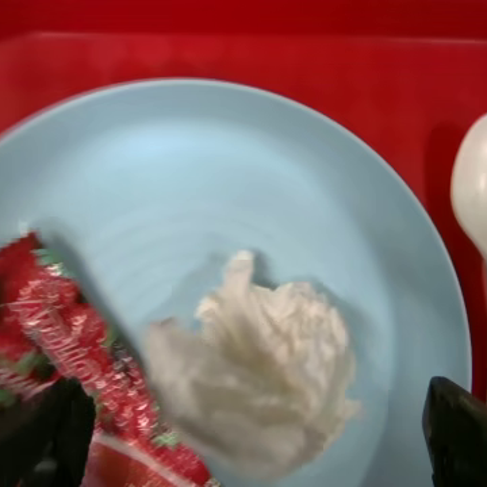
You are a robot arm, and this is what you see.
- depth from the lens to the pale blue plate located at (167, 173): 6.0 inches.
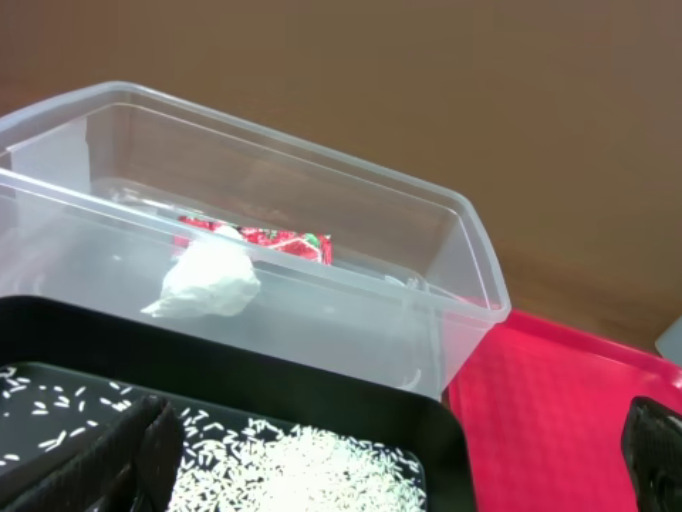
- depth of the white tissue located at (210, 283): 10.1 inches.
